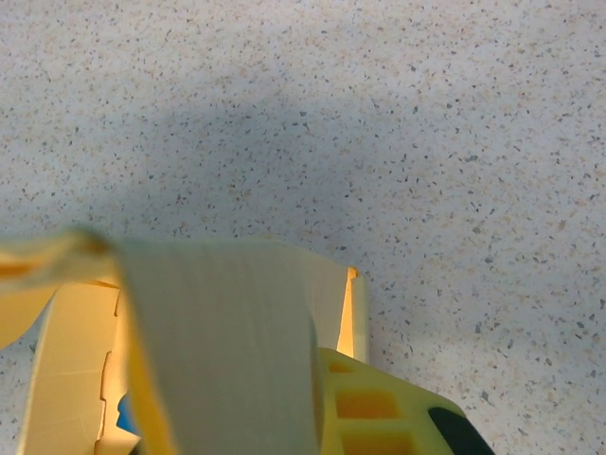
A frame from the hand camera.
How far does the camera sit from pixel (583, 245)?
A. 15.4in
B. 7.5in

B. 7.5in

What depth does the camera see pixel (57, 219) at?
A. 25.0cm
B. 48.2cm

A. 25.0cm

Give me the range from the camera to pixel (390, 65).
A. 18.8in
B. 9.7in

B. 9.7in

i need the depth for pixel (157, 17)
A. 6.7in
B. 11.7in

B. 11.7in

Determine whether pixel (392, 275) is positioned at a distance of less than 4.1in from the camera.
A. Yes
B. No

B. No

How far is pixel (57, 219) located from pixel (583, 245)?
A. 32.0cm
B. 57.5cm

A. 32.0cm

